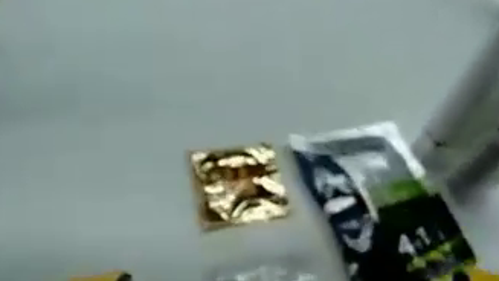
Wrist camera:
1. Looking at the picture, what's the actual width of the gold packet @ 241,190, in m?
0.060m
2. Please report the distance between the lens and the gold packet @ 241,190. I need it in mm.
224mm
